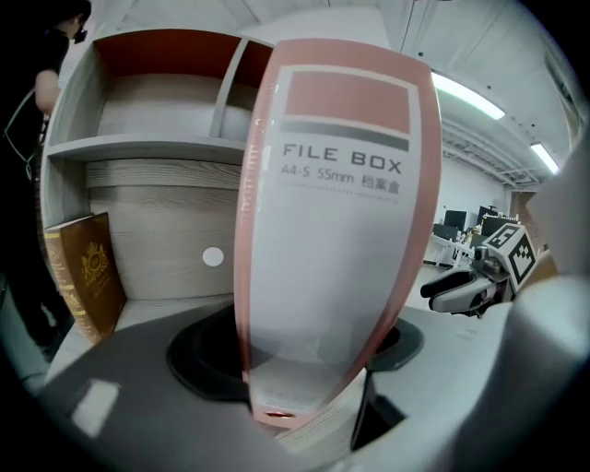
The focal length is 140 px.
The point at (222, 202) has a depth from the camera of 28.5 centimeters.
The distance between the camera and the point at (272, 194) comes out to 6.1 centimeters.
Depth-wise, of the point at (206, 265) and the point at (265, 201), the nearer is the point at (265, 201).
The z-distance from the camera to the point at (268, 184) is 6.1 centimeters.
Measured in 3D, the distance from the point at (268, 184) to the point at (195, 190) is 28.2 centimeters.
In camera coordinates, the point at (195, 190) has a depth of 24.8 centimeters.
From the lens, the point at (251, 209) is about 6.4 centimeters away.
